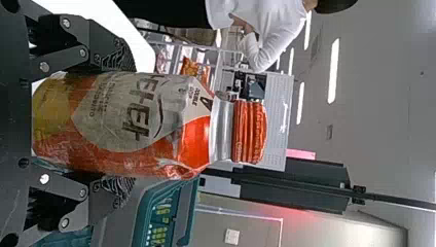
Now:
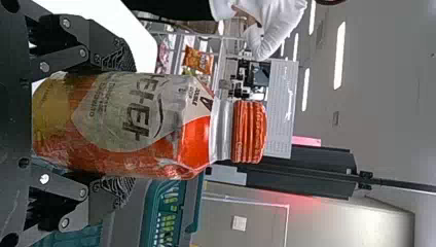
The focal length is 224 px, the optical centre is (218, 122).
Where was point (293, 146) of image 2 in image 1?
[287, 159]
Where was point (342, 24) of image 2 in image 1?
[336, 40]
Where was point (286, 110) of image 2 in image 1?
[281, 123]
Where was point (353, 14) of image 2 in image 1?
[346, 32]
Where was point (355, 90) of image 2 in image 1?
[348, 104]
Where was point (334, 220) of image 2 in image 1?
[328, 235]
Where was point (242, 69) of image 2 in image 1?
[238, 81]
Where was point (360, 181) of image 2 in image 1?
[353, 196]
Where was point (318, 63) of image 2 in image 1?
[312, 77]
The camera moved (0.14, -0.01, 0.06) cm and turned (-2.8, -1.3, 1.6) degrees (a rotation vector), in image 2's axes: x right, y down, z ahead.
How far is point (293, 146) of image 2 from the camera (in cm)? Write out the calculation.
Same point in image 1: (287, 159)
Lens distortion: small
With the camera's turn undone = (287, 159) rotated by (2.8, 1.3, -1.6) degrees = (293, 146)
Disparity in x = 293 − 293 = 0 px, too small to triangulate
Depth by eye ≈ 159.2 cm
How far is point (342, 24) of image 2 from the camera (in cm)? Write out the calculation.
Same point in image 1: (336, 40)
Lens distortion: small
With the camera's turn undone = (336, 40) rotated by (2.8, 1.3, -1.6) degrees = (342, 23)
Disparity in y = 23 − 24 = -1 px, too small to triangulate
Depth by eye ≈ 434.6 cm
